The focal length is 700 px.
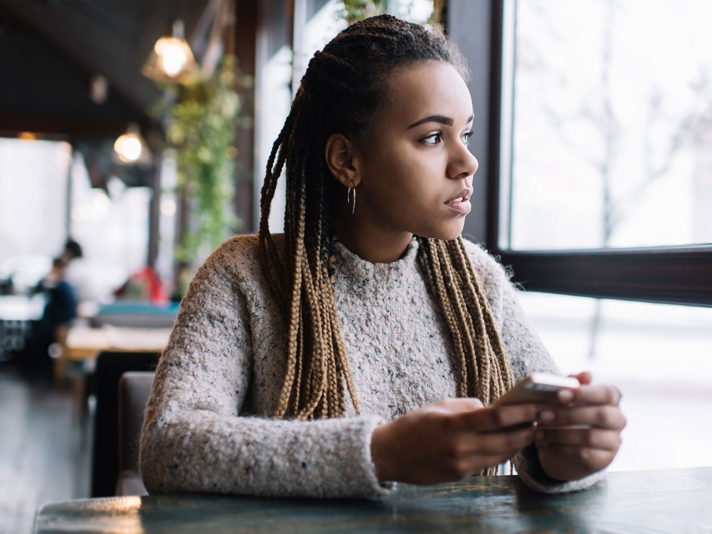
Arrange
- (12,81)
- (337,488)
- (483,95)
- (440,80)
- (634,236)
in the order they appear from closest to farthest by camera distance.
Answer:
1. (337,488)
2. (440,80)
3. (634,236)
4. (483,95)
5. (12,81)

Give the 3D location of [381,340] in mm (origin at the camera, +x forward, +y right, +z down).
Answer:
(1155, 42, 121)

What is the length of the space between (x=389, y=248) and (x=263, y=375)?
30cm

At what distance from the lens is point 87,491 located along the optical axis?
330 centimetres

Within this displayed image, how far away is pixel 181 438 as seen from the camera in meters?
0.86

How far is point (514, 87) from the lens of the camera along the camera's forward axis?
204cm

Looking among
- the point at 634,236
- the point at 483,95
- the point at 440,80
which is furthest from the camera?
the point at 483,95

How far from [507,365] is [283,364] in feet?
1.22

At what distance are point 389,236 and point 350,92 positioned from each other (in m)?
0.24

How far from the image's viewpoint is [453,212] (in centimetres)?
106

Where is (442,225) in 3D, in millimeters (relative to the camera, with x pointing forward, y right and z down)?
(1067, 131, -63)

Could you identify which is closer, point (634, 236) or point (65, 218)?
point (634, 236)

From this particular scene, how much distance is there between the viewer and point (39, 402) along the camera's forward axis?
5.48 m

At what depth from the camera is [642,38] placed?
5.05ft

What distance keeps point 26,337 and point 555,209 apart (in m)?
7.17

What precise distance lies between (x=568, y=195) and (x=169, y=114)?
290 inches

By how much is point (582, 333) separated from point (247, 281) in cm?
103

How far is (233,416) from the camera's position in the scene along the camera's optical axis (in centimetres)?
93

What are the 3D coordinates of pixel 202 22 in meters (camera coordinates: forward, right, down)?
(6.22, -1.37, -2.18)

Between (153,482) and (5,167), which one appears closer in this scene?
(153,482)

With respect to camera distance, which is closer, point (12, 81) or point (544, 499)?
point (544, 499)

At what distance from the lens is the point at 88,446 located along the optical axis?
14.1 ft

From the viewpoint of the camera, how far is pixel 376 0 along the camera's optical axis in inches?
79.4
